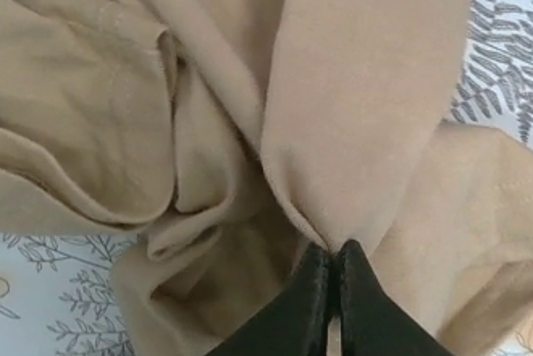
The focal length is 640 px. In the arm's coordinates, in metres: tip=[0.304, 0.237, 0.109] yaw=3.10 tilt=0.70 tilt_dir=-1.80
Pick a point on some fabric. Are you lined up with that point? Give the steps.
Fabric: at (120, 8)
Where the gripper would land if lowered straight down: (301, 181)
Offset right in the picture ~ -0.051 m
Offset up in the picture ~ 0.057 m
Picture right, in the arm's axes = (cos(yaw), sin(yaw)) = (cos(3.10), sin(3.10)) = (-0.999, 0.042)
Picture up, in the arm's axes = (-sin(yaw), cos(yaw)) = (-0.042, -0.999)
Move = offset right * picture right + offset up * picture up = -0.051 * (-0.999, 0.042) + 0.057 * (-0.042, -0.999) = (0.049, -0.059) m
New position = tip + move = (0.304, 0.237) + (0.049, -0.059) = (0.353, 0.178) m
Length of the move = sqrt(0.049**2 + (-0.059)**2) = 0.077 m
Lined up (within 0.02 m)? 0.077 >= 0.02, so no
